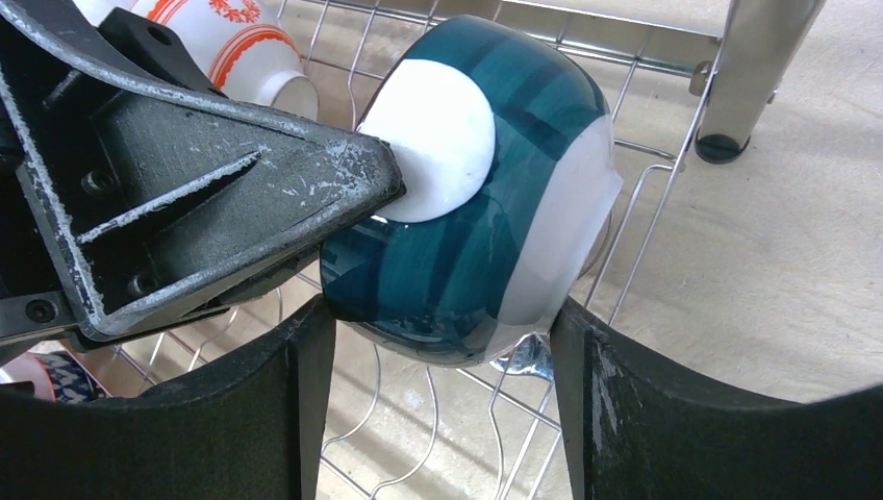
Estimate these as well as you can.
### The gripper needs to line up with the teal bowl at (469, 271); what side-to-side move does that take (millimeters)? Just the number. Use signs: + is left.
-6

